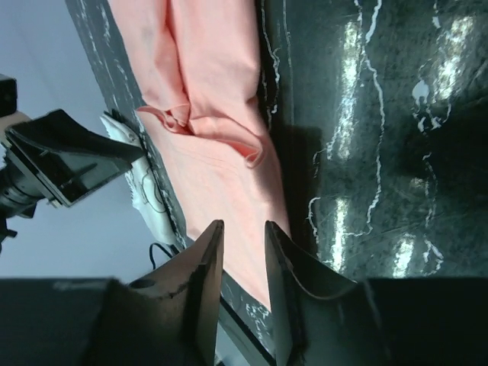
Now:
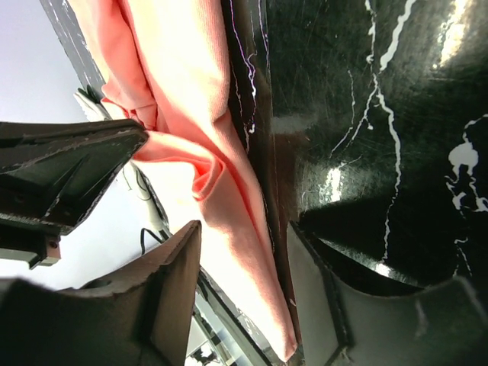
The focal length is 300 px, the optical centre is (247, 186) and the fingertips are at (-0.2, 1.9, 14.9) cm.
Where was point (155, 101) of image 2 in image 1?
[189, 101]
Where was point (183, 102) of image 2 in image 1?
[218, 94]
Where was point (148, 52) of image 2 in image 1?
[189, 59]
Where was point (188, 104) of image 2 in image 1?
[223, 94]
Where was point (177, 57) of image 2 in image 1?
[216, 57]
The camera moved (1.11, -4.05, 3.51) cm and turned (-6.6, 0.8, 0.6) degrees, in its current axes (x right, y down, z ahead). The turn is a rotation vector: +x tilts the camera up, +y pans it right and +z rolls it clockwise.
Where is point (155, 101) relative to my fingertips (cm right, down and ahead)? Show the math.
Same point in image 1: (189, 101)
Lens distortion: small
Without the rotation = (189, 101) rotated by (6.6, -0.8, -0.6) degrees = (181, 63)
Disparity in y = 63 − 101 = -38 px
Pixels from centre = 63 − 186 = -123 px
Depth = (focal length × move down − pixels from centre × move ahead) ÷ disparity = (300 × (-4.05) − (-123) × 3.51) ÷ (-38) = (-1215 − (-431.73)) ÷ (-38) = -783.27 ÷ (-38) = 20.6 cm
Right of the camera = (x − centre x) × depth ÷ focal length = (155 − 247) × 20.6 ÷ 300 = -6.3 cm
Down from the camera = (y − centre y) × depth ÷ focal length = (101 − 186) × 20.6 ÷ 300 = -5.8 cm
Offset = (right, down, depth) − fingertips = (-6.3, -5.8, 20.6) − (-0.2, 1.9, 14.9) = (-6.1, -7.7, 5.7) cm
Between the fingers? no
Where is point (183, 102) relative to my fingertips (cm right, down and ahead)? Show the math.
Same point in image 1: (218, 94)
Lens distortion: small
Without the rotation = (218, 94) rotated by (6.6, -0.8, -0.6) degrees = (211, 55)
Disparity in y = 55 − 102 = -47 px
Pixels from centre = 55 − 186 = -131 px
Depth = (focal length × move down − pixels from centre × move ahead) ÷ disparity = (300 × (-4.05) − (-131) × 3.51) ÷ (-47) = (-1215 − (-459.81)) ÷ (-47) = -755.19 ÷ (-47) = 16.1 cm
Right of the camera = (x − centre x) × depth ÷ focal length = (183 − 247) × 16.1 ÷ 300 = -3.4 cm
Down from the camera = (y − centre y) × depth ÷ focal length = (102 − 186) × 16.1 ÷ 300 = -4.5 cm
Offset = (right, down, depth) − fingertips = (-3.4, -4.5, 16.1) − (-0.2, 1.9, 14.9) = (-3.2, -6.4, 1.2) cm
Between the fingers? no
